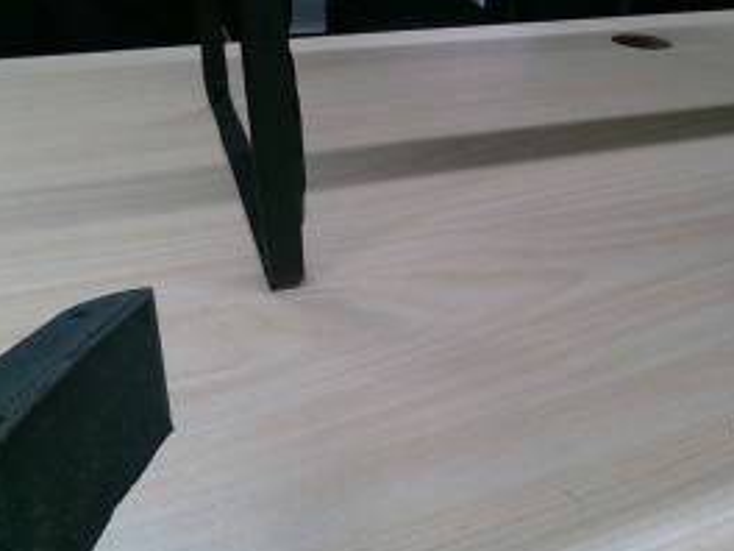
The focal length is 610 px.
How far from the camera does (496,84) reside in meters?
0.404

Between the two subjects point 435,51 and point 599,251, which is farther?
point 435,51

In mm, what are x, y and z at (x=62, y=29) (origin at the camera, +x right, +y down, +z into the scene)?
(-968, -785, 1977)

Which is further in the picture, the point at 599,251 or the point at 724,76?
the point at 724,76

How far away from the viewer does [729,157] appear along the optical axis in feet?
1.016

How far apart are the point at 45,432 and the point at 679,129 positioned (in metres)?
0.363

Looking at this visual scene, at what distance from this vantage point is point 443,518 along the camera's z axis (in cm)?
14.2

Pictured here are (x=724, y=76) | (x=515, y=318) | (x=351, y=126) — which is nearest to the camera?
(x=515, y=318)

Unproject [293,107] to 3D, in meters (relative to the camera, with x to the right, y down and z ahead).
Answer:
(-0.021, -0.049, 0.178)

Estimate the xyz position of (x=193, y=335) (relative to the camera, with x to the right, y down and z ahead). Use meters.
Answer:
(-0.056, 0.019, 0.198)

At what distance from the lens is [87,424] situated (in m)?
0.077

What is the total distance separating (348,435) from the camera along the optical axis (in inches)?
6.44

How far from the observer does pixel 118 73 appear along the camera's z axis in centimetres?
41.7

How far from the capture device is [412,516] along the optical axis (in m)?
0.143

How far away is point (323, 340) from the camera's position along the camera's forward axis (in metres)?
0.195

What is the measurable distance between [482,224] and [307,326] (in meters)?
0.095

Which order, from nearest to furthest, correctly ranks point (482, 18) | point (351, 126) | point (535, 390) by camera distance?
point (535, 390)
point (351, 126)
point (482, 18)

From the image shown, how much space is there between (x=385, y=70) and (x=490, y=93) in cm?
8.0

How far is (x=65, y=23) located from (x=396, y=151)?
81.08 inches

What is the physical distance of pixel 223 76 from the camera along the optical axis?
14.21 inches

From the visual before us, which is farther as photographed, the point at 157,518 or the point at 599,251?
the point at 599,251

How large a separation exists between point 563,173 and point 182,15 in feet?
6.862

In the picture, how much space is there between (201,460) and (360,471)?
1.62 inches
